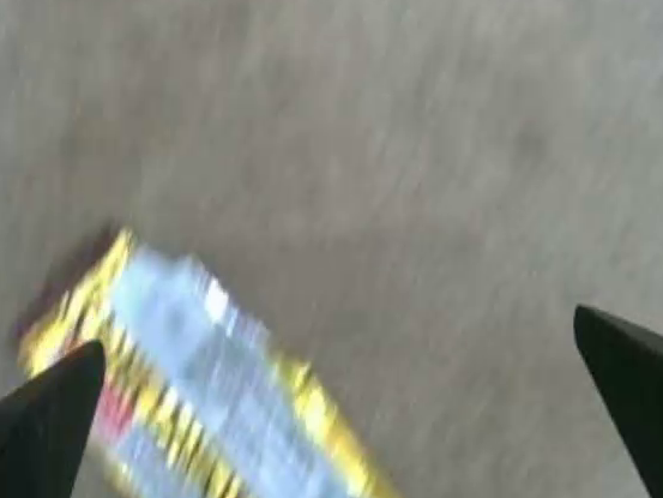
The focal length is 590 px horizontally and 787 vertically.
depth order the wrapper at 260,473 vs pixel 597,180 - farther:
pixel 597,180
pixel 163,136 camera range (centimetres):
23.5
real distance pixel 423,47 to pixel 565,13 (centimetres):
7.9
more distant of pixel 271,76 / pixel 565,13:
pixel 565,13
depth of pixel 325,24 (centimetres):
26.4
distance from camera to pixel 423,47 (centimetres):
27.5
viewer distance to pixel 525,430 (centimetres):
25.3
